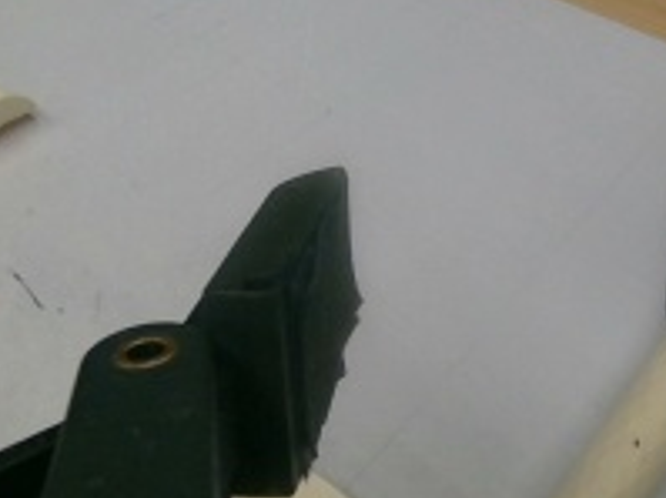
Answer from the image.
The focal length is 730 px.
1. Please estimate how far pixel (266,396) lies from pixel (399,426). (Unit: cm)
Best guess: 15.0 cm.
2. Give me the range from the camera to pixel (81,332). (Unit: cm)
Somewhere near 25.2 cm.
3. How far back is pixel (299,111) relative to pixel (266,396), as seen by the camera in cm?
Looks like 24.6 cm.
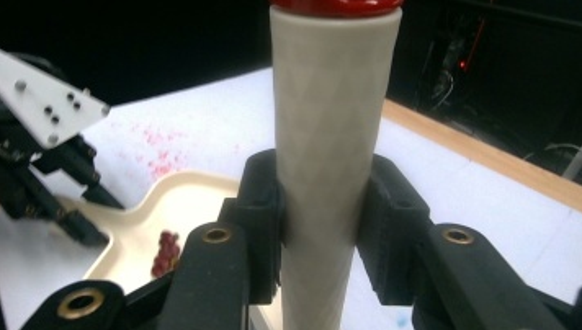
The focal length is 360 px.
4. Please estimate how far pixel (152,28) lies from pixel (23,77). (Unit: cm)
Best guess: 100.1 cm.
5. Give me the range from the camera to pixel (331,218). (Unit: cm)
Somewhere near 8.7 cm.
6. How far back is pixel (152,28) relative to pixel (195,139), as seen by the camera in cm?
Looks like 64.3 cm.
